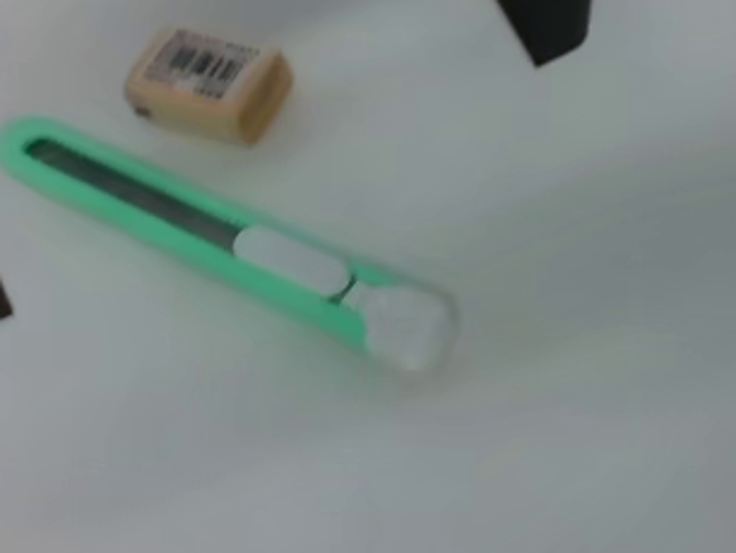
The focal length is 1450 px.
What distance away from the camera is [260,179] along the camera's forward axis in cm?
32.7

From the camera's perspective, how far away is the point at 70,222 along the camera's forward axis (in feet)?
1.096

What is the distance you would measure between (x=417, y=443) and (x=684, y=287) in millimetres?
61

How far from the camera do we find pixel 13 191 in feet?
1.129

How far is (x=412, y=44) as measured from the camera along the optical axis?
33.9 centimetres

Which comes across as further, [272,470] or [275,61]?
[275,61]

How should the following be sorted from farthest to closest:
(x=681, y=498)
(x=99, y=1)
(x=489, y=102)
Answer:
1. (x=99, y=1)
2. (x=489, y=102)
3. (x=681, y=498)

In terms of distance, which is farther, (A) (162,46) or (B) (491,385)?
(A) (162,46)

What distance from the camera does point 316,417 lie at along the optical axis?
287 mm

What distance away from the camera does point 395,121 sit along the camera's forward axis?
0.327 m

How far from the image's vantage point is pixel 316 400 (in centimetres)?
28.9

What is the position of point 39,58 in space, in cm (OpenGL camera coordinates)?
(-8.1, 5.4, -36.9)

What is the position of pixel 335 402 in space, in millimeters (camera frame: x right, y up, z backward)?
(-6, -25, -288)

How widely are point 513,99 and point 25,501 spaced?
132mm

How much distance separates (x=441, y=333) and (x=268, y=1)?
0.380 feet

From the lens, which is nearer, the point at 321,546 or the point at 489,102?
the point at 321,546

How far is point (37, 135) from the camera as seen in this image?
343 millimetres

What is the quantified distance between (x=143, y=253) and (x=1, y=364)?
0.122ft

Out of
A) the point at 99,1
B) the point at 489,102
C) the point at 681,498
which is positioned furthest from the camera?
the point at 99,1

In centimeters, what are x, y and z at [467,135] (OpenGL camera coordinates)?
(2.2, 3.1, -31.9)

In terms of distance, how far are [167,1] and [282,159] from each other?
0.219ft

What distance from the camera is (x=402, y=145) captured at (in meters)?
0.322

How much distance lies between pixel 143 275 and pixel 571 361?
0.321 feet
